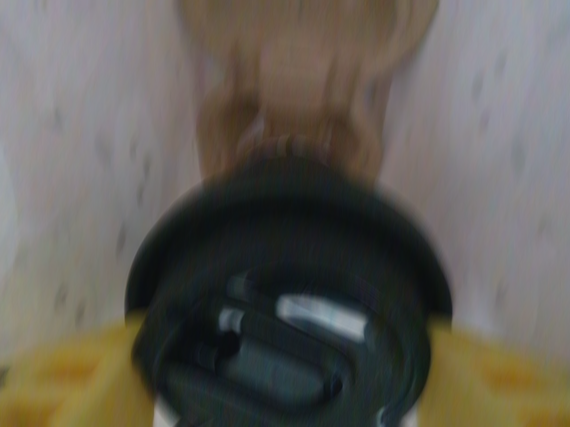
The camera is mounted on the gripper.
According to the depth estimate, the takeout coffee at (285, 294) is 70 millimetres from the camera.
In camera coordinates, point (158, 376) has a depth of 76 millimetres.
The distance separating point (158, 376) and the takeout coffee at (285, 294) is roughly 34 millimetres.
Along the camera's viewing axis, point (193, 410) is 80 millimetres out.
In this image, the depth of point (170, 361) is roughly 74 millimetres.
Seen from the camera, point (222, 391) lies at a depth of 78 millimetres.
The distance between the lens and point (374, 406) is 80 millimetres.
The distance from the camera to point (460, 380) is 68 millimetres.
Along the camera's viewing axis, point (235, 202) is 78 millimetres out.
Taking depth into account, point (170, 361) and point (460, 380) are 59 millimetres apart.
